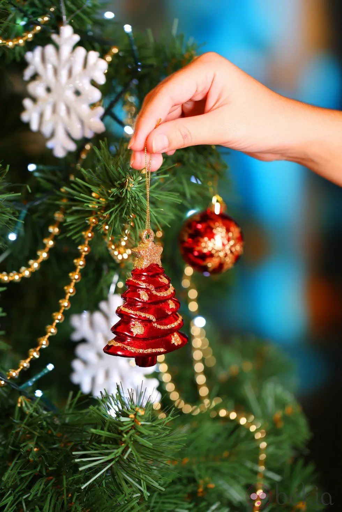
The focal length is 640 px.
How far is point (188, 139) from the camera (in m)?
0.534
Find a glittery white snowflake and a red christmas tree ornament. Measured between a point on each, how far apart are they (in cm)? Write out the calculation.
Glittery white snowflake: at (64, 92), depth ≈ 55.4 cm
Red christmas tree ornament: at (147, 310), depth ≈ 50.5 cm
Difference in the image plane ≈ 19.9 cm
Depth difference = 55.4 − 50.5 = 4.9 cm
Total distance = √(difference in the image plane² + depth difference²) = √(19.9² + 4.9²) = 20.5 cm
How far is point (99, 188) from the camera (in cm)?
51.8
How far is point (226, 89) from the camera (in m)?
0.554
